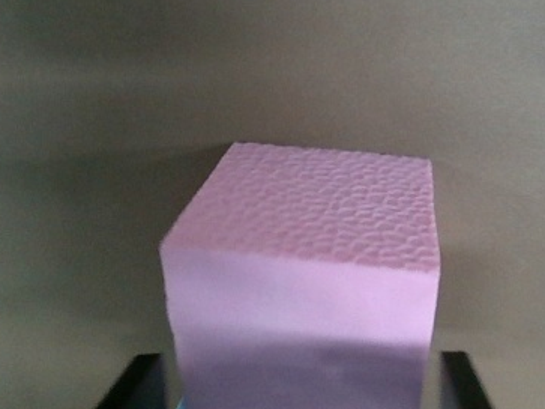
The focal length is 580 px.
### wrist camera vertical offset from the tool axis to the lilac-purple block
Measure in metres. Return JSON. Count down as positive.
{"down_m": -0.035}

### How far to the side of the end effector does the lilac-purple block lie (metres)? Return JSON. Use signs: + is left.
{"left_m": -0.003}

